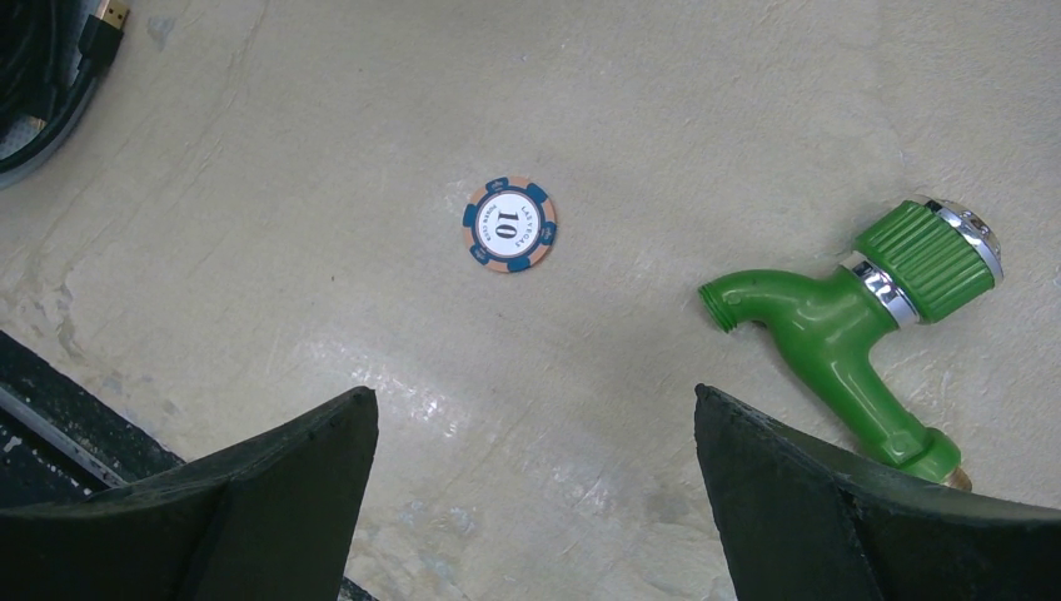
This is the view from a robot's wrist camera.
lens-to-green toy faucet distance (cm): 17
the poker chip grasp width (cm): 4
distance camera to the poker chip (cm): 23
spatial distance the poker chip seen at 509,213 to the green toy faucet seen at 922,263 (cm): 15
